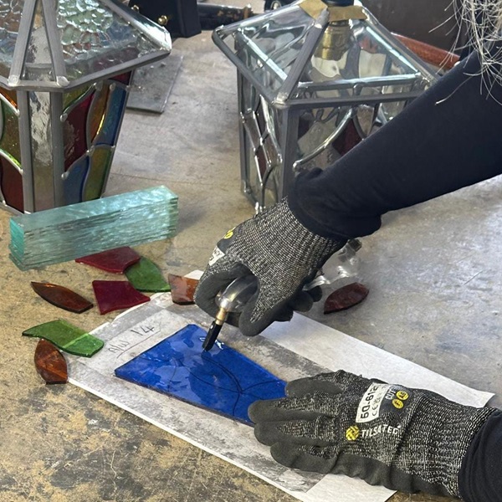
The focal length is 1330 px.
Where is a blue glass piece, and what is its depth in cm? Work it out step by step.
Pixel: (203, 375)
Edge pixels: (116, 368), (284, 393)
Size in pixels = sqrt((284 - 116)**2 + (393 - 368)**2) = 170 px
True size ~ 17.1 cm
Depth = focal length * true size / size in pixels = 1330 * 17.1 / 170 = 133.8 cm
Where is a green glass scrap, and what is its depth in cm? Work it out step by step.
Pixel: (67, 337)
Edge pixels: (23, 331), (102, 347)
Size in pixels = sqrt((102 - 23)**2 + (347 - 331)**2) = 81 px
True size ~ 8.4 cm
Depth = focal length * true size / size in pixels = 1330 * 8.4 / 81 = 137.9 cm
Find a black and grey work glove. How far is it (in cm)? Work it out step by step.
Pixel: (370, 431)
Edge pixels: (249, 414), (468, 444)
Size in pixels = sqrt((468 - 249)**2 + (444 - 414)**2) = 221 px
True size ~ 20.7 cm
Depth = focal length * true size / size in pixels = 1330 * 20.7 / 221 = 124.6 cm
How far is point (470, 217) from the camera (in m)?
1.683
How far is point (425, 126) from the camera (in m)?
1.243
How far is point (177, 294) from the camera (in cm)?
146.6
